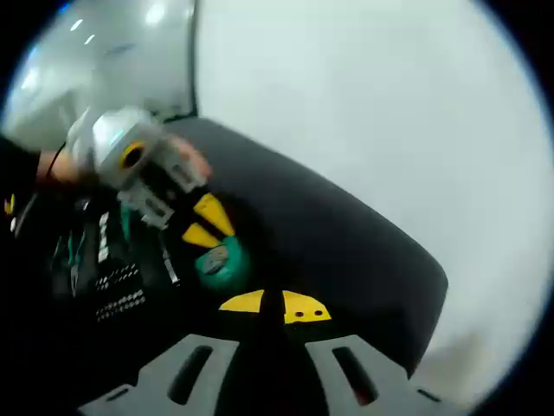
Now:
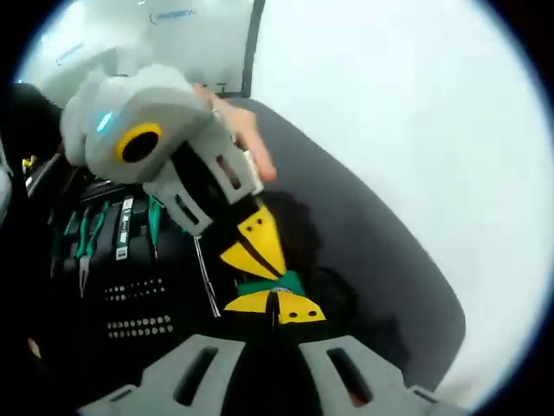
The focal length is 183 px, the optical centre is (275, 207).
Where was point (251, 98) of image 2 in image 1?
[201, 116]
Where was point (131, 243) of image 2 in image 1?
[109, 245]
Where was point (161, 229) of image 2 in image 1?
[132, 230]
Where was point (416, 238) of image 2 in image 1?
[364, 203]
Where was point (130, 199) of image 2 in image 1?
[106, 215]
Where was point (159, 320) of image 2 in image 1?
[135, 295]
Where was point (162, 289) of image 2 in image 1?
[135, 272]
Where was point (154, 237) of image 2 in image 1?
[127, 236]
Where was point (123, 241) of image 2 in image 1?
[103, 245]
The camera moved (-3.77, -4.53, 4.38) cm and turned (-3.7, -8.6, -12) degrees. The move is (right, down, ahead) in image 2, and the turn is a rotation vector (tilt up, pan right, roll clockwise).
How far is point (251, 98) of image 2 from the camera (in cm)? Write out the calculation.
Same point in image 1: (201, 116)
Lens distortion: too large to triangulate
Depth by eye ~ 86.9 cm
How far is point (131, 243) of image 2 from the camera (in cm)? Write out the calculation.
Same point in image 1: (109, 245)
Lens distortion: too large to triangulate
Depth by eye ~ 15.5 cm
